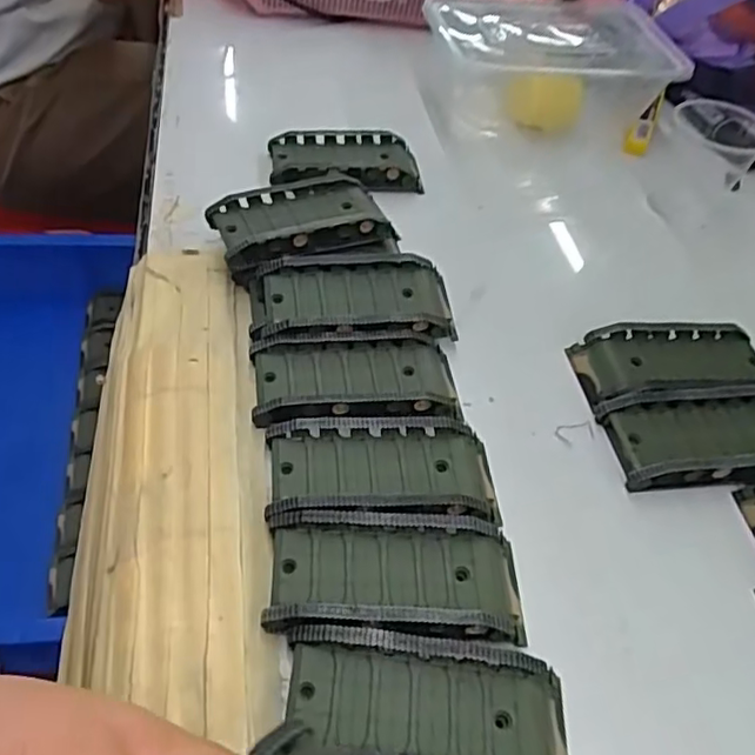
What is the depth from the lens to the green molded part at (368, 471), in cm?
29.2
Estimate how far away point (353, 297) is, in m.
0.339
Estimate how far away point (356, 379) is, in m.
0.315
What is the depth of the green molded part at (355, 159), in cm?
44.4
